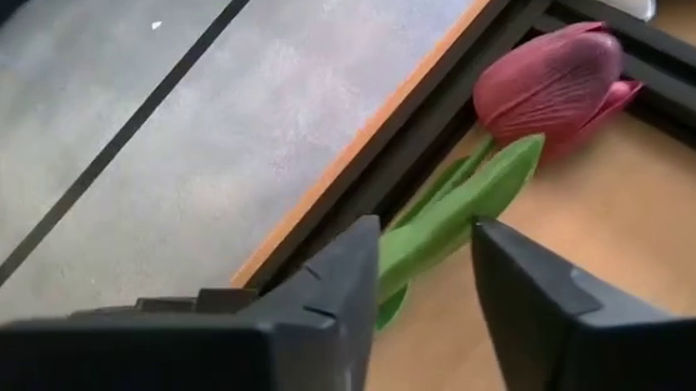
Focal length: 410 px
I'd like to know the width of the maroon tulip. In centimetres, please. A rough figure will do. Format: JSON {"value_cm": 5}
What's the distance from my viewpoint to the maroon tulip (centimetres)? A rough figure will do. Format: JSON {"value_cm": 14}
